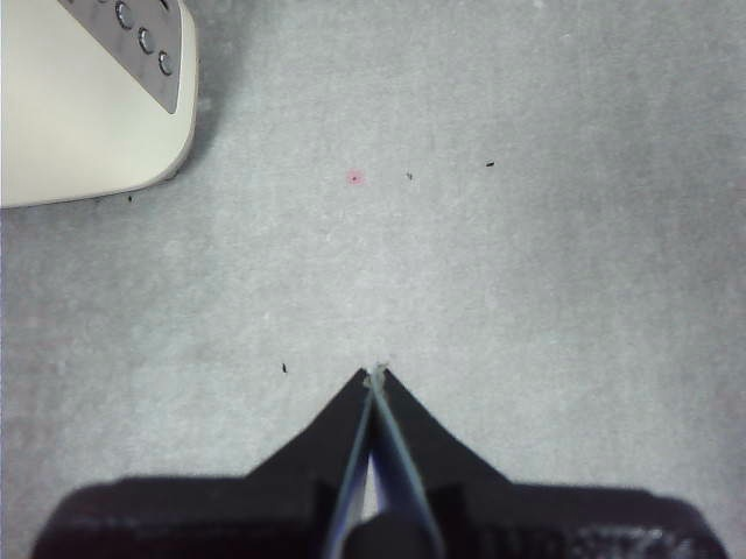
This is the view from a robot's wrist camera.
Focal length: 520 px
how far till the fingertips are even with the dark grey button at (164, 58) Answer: 225 mm
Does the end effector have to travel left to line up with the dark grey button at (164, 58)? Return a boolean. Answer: true
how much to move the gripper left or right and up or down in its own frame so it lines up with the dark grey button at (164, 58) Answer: left 128 mm and up 80 mm
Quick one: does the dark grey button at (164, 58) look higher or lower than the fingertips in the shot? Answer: higher
